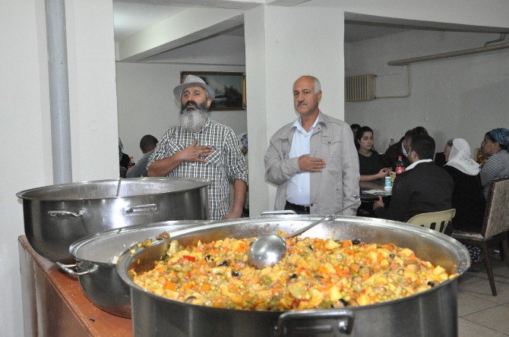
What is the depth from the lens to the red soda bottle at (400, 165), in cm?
507.4
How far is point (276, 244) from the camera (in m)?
1.287
